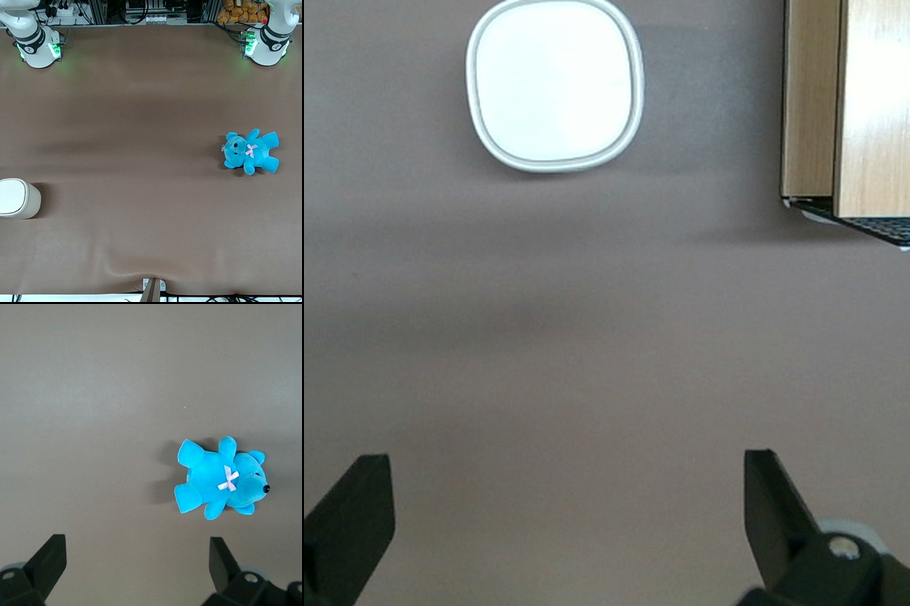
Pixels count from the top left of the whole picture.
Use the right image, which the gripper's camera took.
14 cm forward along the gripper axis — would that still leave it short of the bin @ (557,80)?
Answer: yes
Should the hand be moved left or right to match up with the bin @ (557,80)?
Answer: Hmm, left.
